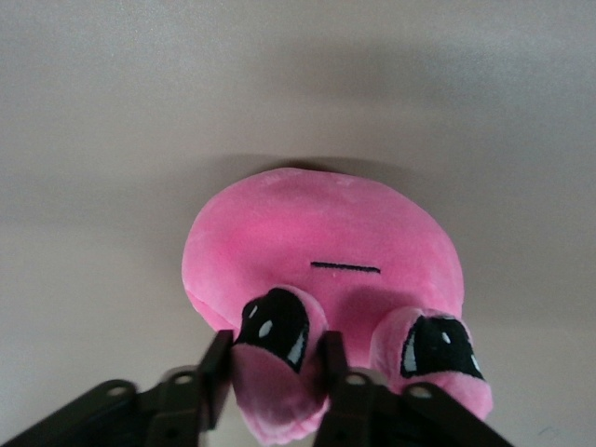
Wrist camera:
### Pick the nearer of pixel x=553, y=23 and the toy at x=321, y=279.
toy at x=321, y=279

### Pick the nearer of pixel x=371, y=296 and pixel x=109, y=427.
pixel x=109, y=427

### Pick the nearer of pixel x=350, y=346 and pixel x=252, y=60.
pixel x=350, y=346

